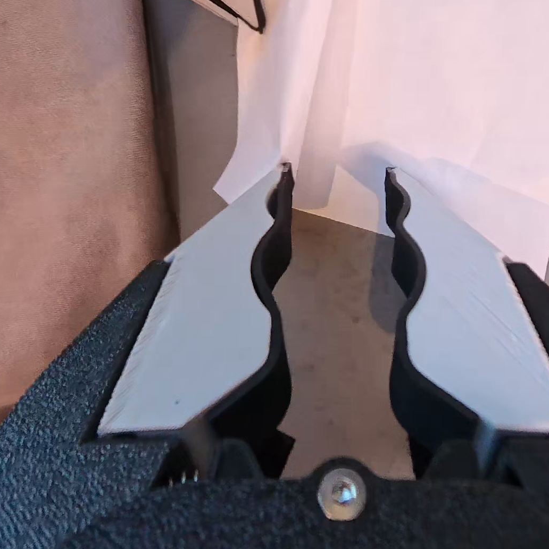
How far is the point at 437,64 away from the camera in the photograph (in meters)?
0.126

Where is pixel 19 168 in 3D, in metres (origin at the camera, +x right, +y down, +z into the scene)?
(-0.129, -0.058, 0.244)

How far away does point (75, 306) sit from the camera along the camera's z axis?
0.863 ft

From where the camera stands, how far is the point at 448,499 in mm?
52

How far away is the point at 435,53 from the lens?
0.125m

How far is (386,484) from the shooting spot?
0.055m

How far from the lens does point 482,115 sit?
0.118 meters

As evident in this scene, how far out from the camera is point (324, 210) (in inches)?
6.90

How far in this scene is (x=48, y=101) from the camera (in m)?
0.244

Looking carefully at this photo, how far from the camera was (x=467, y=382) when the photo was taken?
68 mm

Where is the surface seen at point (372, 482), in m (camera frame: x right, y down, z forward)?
(0.013, 0.025, 0.056)

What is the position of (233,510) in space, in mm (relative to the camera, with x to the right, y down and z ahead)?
(-4, 27, 56)
